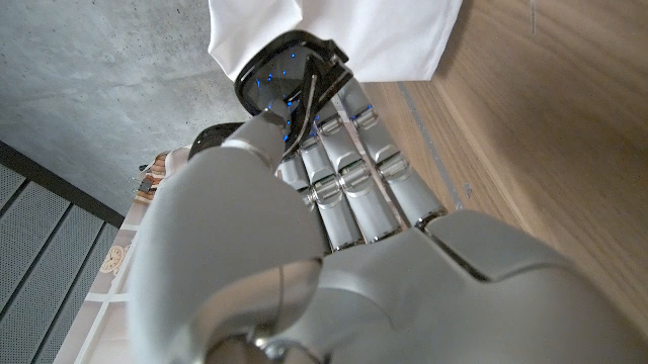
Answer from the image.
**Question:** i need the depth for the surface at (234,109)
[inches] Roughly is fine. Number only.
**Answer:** 35

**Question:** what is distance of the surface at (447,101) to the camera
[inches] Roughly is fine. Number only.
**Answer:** 12

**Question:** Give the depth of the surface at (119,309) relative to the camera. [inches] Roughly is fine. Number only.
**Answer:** 23

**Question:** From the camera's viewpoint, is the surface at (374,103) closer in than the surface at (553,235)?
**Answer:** no

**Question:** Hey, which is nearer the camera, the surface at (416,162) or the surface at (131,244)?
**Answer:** surface at (416,162)

